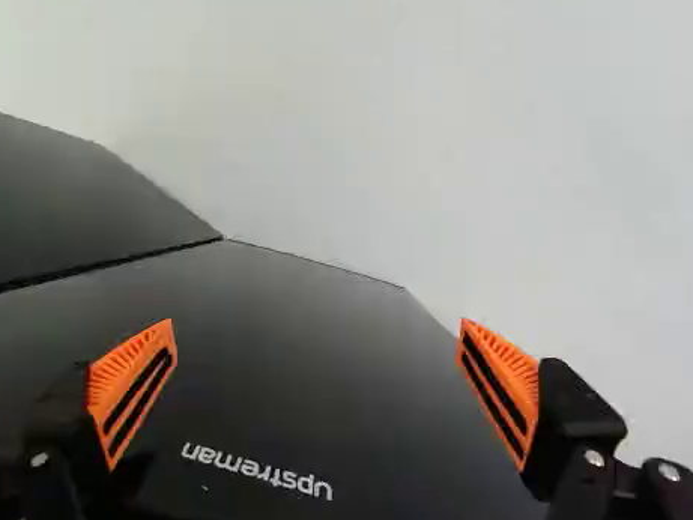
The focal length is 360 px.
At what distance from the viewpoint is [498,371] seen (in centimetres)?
14.8

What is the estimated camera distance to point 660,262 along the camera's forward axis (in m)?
0.95

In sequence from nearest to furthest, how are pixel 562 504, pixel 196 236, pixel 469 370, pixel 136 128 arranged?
pixel 562 504, pixel 469 370, pixel 196 236, pixel 136 128

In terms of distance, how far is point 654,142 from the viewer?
913mm

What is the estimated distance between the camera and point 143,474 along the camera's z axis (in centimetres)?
13.5

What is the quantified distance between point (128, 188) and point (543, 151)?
0.94 meters

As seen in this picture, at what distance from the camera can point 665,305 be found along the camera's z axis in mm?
962

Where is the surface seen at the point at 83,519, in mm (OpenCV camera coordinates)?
(-67, 67, 87)

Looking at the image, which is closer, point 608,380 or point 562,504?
point 562,504

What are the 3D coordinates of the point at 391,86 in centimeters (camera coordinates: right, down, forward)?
(10.7, -41.5, 86.4)

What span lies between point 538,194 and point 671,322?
0.47 m

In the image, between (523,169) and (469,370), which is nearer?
(469,370)

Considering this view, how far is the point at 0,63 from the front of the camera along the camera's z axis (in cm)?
80.4

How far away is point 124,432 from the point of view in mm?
131

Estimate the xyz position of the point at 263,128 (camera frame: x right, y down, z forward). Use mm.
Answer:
(-202, -322, 859)

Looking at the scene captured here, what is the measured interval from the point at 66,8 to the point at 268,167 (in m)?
0.64

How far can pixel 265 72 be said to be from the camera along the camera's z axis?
843 mm

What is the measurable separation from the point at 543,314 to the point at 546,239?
0.19 m

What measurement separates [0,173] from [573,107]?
1.11 meters

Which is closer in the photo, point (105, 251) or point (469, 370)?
point (469, 370)

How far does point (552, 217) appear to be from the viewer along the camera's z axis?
3.026 feet

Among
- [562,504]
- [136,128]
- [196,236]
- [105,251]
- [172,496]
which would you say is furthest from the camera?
[136,128]

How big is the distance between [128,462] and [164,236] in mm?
520
